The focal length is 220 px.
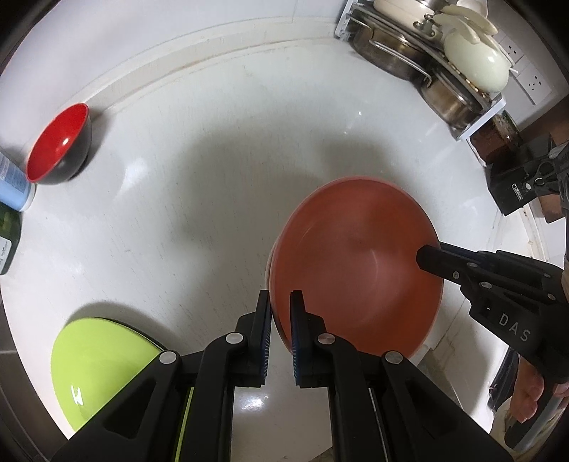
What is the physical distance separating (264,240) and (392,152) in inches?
8.77

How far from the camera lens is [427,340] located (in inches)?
8.06

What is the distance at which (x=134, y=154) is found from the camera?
0.206 m

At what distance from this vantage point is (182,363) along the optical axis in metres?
0.065

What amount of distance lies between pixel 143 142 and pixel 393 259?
0.979 feet

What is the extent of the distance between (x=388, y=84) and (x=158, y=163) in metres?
0.451

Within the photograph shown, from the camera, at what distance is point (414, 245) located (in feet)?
0.461

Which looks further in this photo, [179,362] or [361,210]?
[361,210]

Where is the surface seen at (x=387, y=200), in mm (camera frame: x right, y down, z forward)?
(73, -28, 137)

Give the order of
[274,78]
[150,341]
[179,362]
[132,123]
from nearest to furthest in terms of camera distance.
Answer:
1. [179,362]
2. [150,341]
3. [132,123]
4. [274,78]

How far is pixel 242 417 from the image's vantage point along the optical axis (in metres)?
0.157

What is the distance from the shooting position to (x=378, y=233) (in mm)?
154

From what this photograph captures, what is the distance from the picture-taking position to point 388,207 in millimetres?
141

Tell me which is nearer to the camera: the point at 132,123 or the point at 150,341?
the point at 150,341

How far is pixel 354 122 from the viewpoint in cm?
26.8

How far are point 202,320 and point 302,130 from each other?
23.9 cm

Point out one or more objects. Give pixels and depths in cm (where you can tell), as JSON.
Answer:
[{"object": "red-and-black bowl", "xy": [60, 142]}, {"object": "dish rack", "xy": [473, 128]}, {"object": "green plate", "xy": [100, 373]}, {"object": "orange-red plate", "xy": [356, 267], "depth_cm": 16.0}]

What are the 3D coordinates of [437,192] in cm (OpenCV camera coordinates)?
(23.7, -7.4, 26.5)
